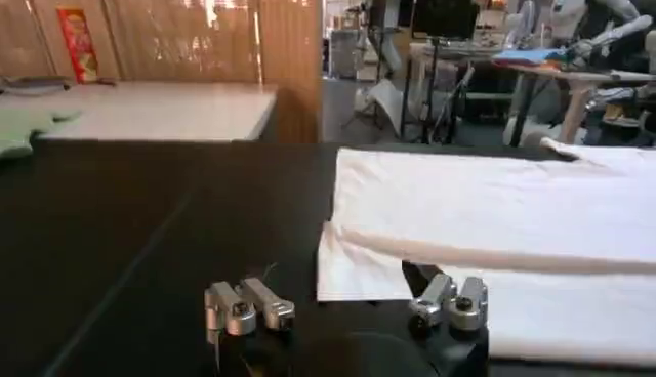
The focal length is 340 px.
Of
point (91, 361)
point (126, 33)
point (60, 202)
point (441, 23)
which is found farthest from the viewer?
point (441, 23)

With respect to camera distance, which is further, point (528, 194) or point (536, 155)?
point (536, 155)

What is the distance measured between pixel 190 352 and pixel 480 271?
23.6cm

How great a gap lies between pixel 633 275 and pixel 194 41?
128.0cm

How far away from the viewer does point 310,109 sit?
1019mm

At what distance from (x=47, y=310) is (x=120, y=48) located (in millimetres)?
1200

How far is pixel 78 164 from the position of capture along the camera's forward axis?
0.482 meters

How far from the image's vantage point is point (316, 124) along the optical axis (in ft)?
3.336

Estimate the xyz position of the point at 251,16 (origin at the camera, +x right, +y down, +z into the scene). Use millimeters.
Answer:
(-247, -576, 1128)

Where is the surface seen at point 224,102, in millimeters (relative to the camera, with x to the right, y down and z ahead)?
(-250, -213, 839)

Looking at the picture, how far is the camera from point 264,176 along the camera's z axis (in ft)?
1.491

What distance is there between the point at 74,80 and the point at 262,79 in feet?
1.960

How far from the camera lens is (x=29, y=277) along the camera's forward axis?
0.906 ft

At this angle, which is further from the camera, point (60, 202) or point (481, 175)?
point (481, 175)

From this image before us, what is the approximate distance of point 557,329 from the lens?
23.2 centimetres

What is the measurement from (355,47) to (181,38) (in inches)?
217.37

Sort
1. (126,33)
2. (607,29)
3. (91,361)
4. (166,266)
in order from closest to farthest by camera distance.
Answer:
1. (91,361)
2. (166,266)
3. (126,33)
4. (607,29)

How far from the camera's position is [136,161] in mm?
495

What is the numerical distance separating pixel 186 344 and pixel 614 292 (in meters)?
0.324

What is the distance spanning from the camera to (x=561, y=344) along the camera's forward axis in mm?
220

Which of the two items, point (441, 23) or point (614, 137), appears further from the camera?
point (614, 137)

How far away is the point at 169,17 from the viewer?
44.79 inches

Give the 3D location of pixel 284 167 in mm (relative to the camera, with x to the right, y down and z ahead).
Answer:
(-58, -30, 479)
